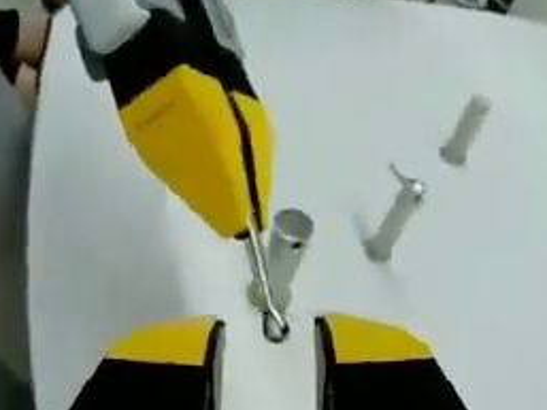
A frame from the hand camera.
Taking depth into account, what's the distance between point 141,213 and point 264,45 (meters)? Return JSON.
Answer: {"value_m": 0.267}
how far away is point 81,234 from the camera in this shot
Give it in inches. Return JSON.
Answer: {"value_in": 10.1}
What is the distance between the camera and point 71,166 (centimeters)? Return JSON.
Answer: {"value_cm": 29.0}
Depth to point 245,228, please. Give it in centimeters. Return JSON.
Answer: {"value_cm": 12.5}
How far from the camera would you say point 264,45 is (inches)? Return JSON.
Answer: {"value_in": 18.3}
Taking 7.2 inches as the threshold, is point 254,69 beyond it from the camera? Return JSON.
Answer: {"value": true}
